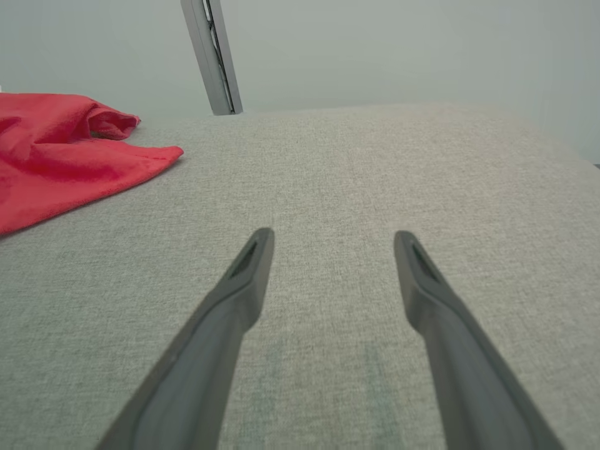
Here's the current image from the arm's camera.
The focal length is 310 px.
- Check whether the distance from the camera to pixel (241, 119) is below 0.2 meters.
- Nope
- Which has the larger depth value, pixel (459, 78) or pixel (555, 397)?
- Pixel (459, 78)
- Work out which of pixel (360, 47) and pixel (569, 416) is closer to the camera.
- Pixel (569, 416)
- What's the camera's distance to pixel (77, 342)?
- Approximately 0.164 meters
